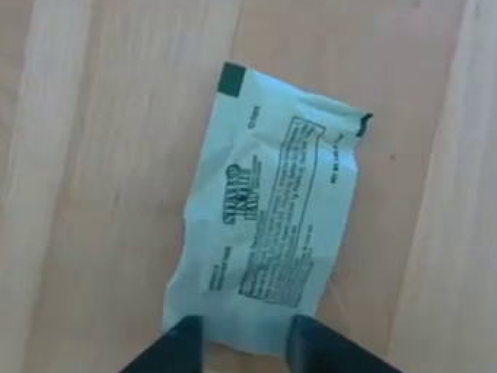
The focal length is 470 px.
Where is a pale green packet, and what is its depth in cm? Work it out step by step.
Position in the image: (267, 209)
Edge pixels: (230, 347), (299, 89)
Apparent size = sqrt((299 - 230)^2 + (347 - 89)^2) = 267 px
Actual size: about 4.8 cm
Depth = focal length * actual size / apparent size = 470 * 4.8 / 267 = 8.4 cm
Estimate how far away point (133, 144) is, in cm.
8.9
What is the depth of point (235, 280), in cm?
8.6
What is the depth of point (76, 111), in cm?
8.8
